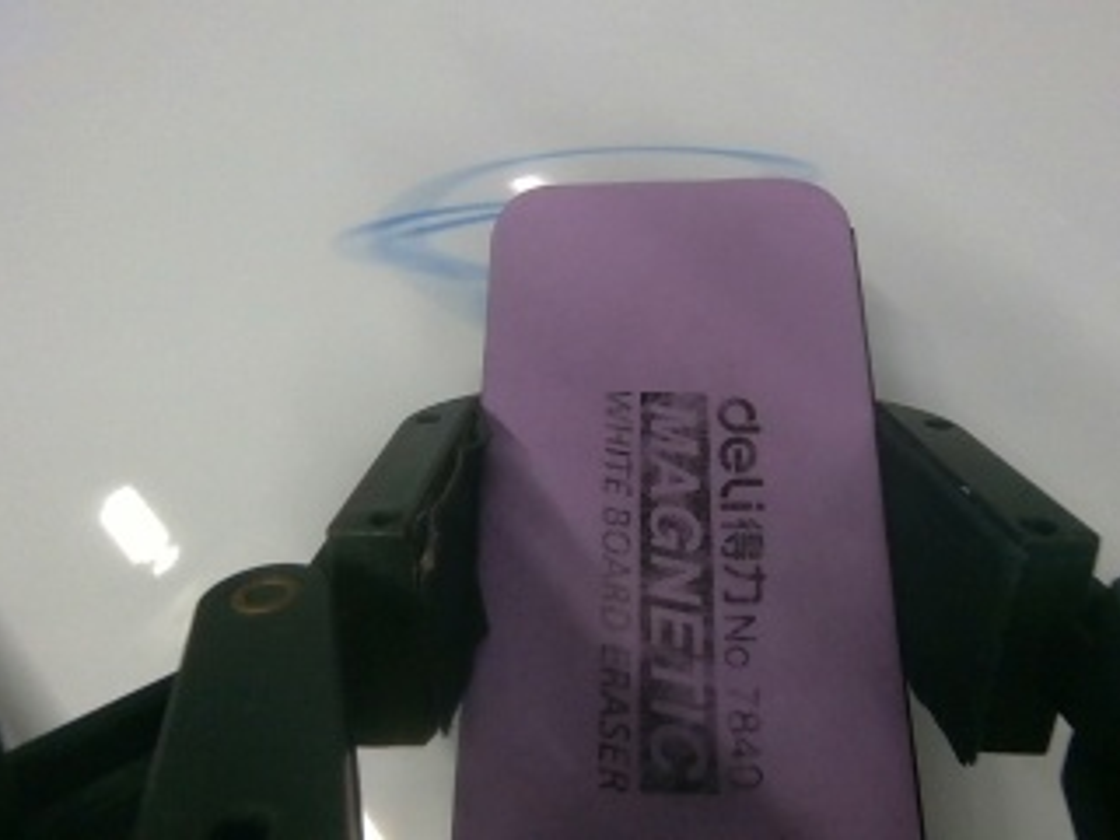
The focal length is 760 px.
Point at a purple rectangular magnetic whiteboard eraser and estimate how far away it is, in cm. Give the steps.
Location: (687, 705)
Edge pixels: (484, 509), (880, 509)
Apparent size = 880 - 484 = 396 px
Actual size ≈ 4.3 cm
Distance = focal length × actual size / apparent size = 760 × 4.3 / 396 = 8.3 cm
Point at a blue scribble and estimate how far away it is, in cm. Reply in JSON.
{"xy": [400, 239], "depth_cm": 14.1}
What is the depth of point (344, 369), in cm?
13.3
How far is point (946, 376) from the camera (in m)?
0.127
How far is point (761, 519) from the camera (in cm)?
8.1
